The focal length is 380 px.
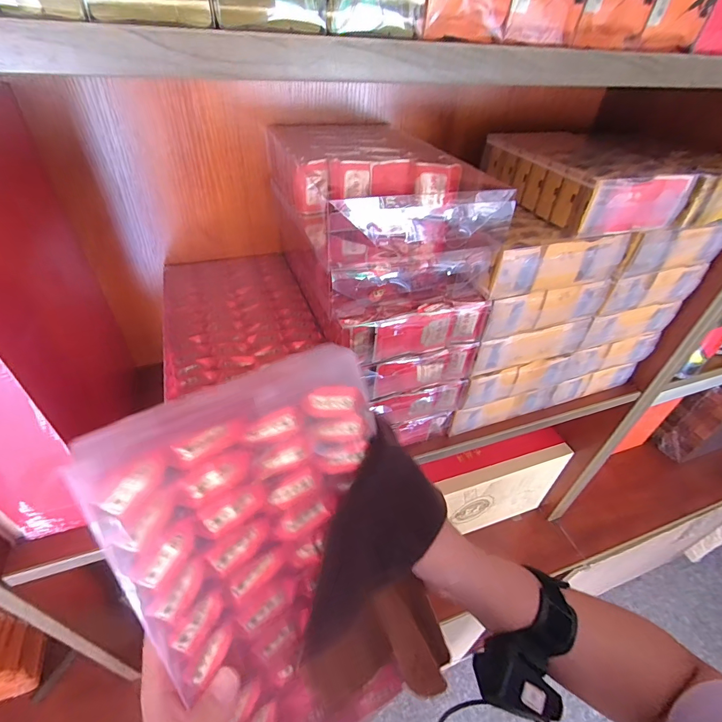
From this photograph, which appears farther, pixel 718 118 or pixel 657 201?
pixel 718 118

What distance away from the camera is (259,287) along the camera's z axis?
505 millimetres

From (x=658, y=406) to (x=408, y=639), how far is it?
1.10 m

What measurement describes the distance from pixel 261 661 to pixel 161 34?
0.34 meters

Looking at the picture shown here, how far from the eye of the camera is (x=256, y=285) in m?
0.51

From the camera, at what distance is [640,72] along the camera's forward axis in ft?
0.93

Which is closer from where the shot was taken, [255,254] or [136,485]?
[136,485]

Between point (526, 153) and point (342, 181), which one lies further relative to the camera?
point (526, 153)

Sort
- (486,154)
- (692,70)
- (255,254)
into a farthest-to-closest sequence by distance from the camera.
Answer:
(255,254) → (486,154) → (692,70)

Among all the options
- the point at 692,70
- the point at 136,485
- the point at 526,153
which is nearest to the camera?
the point at 136,485

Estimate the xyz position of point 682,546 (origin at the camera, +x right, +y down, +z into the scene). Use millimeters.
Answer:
(981, 565, 1173)

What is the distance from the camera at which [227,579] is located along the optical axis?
0.741 ft

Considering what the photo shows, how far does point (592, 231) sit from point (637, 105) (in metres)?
0.32

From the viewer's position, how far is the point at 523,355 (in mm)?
491

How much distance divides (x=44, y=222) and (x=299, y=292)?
297 mm

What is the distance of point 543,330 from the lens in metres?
0.47

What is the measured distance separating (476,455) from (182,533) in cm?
66.2

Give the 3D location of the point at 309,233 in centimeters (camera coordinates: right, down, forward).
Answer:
(-5.6, -13.9, 41.8)

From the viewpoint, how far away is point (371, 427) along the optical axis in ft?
0.88

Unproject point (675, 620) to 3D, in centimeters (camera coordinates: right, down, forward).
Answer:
(124.7, 102.8, 152.6)

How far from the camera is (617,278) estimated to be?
0.45 meters

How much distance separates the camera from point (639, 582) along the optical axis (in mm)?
1566

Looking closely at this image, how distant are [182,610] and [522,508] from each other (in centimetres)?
85.9
